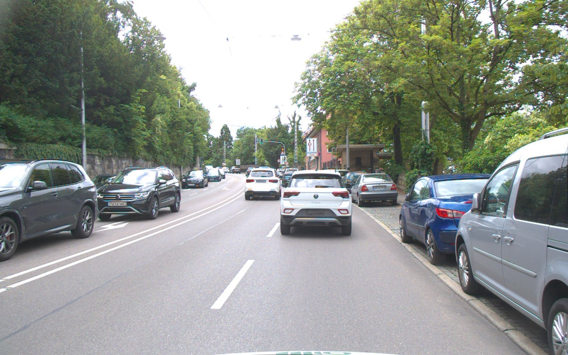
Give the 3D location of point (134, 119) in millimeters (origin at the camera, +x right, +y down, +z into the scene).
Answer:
(-9789, -3326, 30344)

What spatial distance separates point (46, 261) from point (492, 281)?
23.4ft

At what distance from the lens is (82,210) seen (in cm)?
1082

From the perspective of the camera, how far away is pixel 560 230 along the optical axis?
374cm

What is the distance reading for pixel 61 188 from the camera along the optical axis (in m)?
10.2

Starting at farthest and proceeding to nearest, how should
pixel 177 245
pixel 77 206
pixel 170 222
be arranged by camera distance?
1. pixel 170 222
2. pixel 77 206
3. pixel 177 245

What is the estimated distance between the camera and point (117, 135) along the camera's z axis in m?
30.2

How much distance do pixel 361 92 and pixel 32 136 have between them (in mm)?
20381

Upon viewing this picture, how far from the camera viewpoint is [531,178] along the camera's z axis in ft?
14.4

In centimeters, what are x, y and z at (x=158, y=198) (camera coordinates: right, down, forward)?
(-435, 77, 1599)

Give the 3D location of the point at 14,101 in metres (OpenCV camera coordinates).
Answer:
(-11.69, -2.99, 20.37)

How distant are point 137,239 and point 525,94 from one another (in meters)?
13.7

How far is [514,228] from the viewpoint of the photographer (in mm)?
4563

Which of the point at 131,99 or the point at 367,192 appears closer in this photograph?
the point at 367,192

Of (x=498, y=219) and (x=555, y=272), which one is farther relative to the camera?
(x=498, y=219)

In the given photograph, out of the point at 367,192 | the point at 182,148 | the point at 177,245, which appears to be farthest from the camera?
the point at 182,148

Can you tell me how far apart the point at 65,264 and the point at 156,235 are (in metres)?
3.60

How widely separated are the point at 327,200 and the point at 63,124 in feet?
57.0

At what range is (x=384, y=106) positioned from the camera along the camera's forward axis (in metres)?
32.1

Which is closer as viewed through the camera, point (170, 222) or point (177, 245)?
point (177, 245)

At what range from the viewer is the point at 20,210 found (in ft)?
28.0

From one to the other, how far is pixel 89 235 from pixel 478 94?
14922mm

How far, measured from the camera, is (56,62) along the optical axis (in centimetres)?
2262
